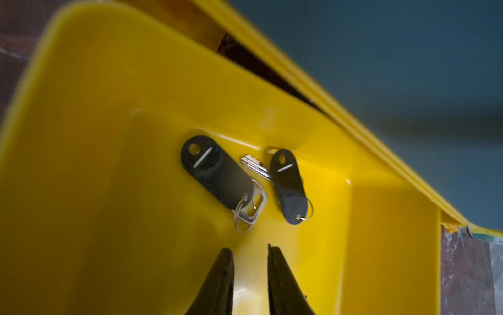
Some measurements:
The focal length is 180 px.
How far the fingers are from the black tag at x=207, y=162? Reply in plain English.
Looks like 5.4 cm.
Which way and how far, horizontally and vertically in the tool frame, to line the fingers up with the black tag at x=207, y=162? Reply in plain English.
Move the gripper 2.5 cm left and 3.9 cm up.
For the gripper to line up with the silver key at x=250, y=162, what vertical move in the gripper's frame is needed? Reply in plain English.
You need 3.1 cm up.
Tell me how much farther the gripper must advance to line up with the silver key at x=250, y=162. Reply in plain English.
Around 4.2 cm to go.
